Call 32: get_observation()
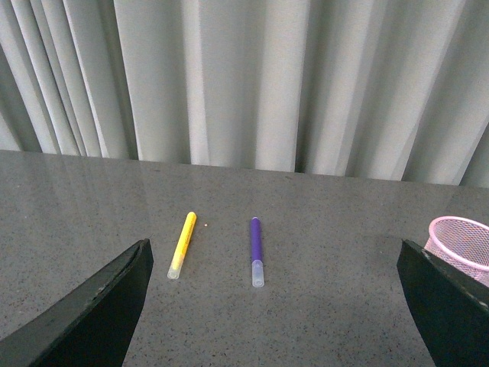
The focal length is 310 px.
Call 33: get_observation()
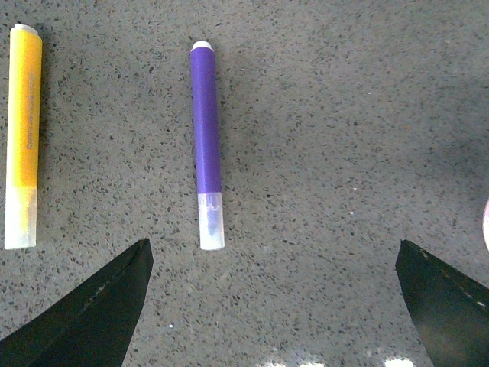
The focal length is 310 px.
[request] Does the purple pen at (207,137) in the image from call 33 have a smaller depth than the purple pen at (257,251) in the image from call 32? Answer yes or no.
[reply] yes
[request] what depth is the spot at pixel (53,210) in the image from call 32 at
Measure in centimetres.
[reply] 52.0 centimetres
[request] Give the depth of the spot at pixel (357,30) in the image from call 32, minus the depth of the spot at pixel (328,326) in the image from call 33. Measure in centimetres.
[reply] 31.2 centimetres
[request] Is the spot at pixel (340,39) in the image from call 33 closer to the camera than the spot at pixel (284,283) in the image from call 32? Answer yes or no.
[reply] yes
